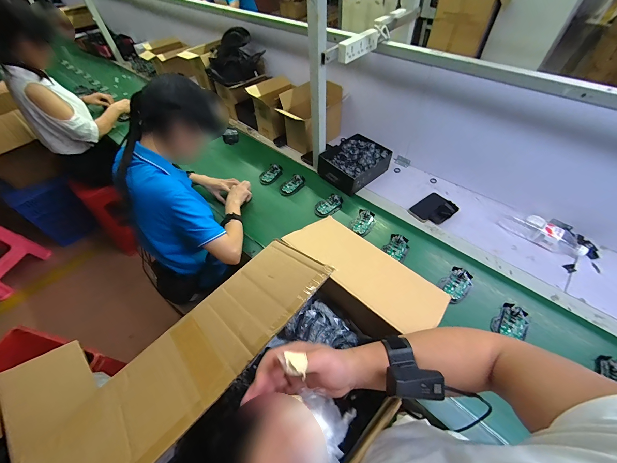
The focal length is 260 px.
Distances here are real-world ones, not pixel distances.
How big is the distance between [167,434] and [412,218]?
0.845 meters

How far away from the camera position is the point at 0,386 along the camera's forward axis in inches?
26.22

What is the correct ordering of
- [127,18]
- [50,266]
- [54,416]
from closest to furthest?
[54,416]
[50,266]
[127,18]

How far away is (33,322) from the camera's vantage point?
1602 mm

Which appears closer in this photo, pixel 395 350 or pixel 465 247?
pixel 395 350

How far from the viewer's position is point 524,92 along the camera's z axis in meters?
0.703

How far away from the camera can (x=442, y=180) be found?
1.002 metres

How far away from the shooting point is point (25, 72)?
1.073 m

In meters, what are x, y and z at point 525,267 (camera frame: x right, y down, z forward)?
(0.633, 0.105, 0.763)

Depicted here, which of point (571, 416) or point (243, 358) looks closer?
point (571, 416)

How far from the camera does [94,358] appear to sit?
40.99 inches

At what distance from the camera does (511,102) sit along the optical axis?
0.745 metres

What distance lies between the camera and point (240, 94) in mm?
1276

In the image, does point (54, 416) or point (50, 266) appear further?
point (50, 266)

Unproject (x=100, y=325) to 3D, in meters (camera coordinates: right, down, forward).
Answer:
(-1.441, 0.652, 1.813)

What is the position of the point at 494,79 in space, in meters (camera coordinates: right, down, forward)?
(0.516, -0.423, 0.729)

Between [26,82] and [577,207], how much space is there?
82.52 inches

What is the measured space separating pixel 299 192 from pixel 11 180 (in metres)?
1.795

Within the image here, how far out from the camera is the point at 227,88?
4.121ft

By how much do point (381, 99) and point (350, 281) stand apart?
838mm

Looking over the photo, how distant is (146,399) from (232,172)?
898mm

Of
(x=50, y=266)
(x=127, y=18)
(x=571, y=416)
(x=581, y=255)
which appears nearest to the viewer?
(x=571, y=416)

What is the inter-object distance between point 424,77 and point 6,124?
2.029 m
